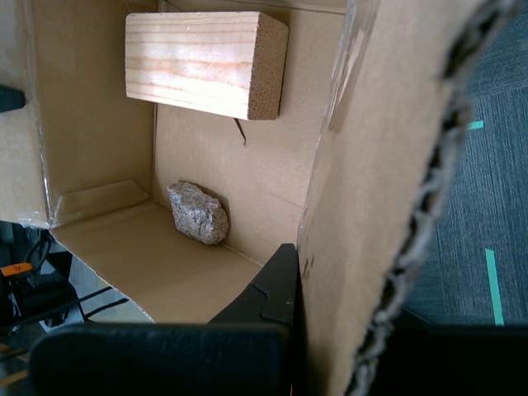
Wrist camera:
> Is the rock narrow enough to fit in the gripper, which opens to 0.06 m?
Yes
> Tell me whether the wooden block at (213, 62) needs to go down or up in the image to reach the rock.
Down
